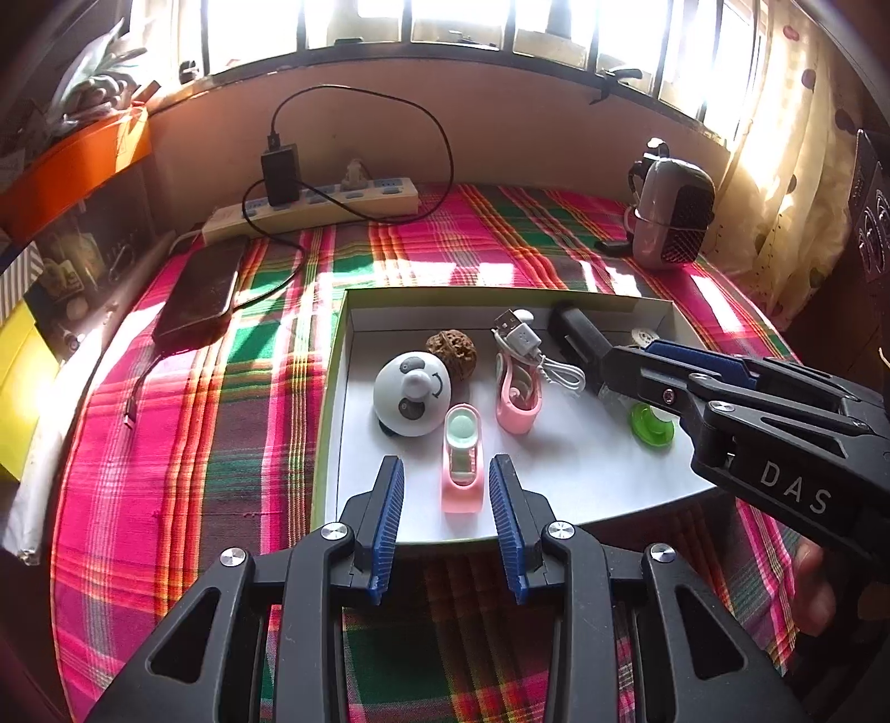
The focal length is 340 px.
**Question:** If the left half of the photo were blacked out, could you still see the dark phone?
(A) yes (B) no
**Answer:** (B) no

**Question:** Scanning the image like a line of Arabic text, which would you come to first, the pink clip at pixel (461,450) or the dark phone?
(A) the pink clip (B) the dark phone
**Answer:** (A) the pink clip

**Question:** Leaving out the nearer of the dark phone and the power strip to the camera, is the dark phone the one left?
(A) no (B) yes
**Answer:** (A) no

**Question:** If the power strip were put where the pink clip is and the pink clip where the power strip is, would the pink clip be moving toward the camera?
(A) no (B) yes
**Answer:** (A) no

**Question:** If the gripper always grabs whichever remaining object is closest to the camera, would it grab the pink clip later than the dark phone?
(A) no (B) yes
**Answer:** (A) no

**Question:** Turn the image a quarter turn counterclockwise. Which of the power strip or the pink clip would then be further right?
(A) the power strip (B) the pink clip
**Answer:** (B) the pink clip

